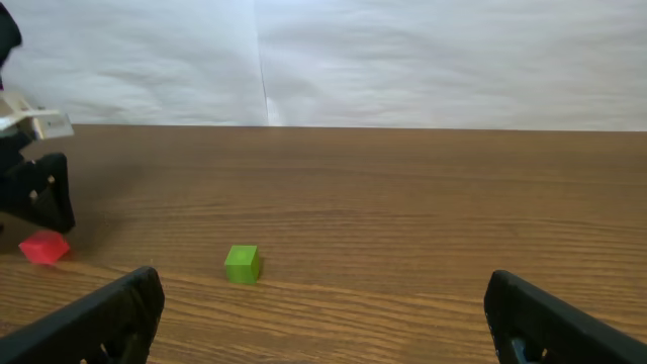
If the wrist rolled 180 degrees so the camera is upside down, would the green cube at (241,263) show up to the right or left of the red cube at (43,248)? left
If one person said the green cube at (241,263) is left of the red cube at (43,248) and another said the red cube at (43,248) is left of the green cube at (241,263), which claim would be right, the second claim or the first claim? the second claim
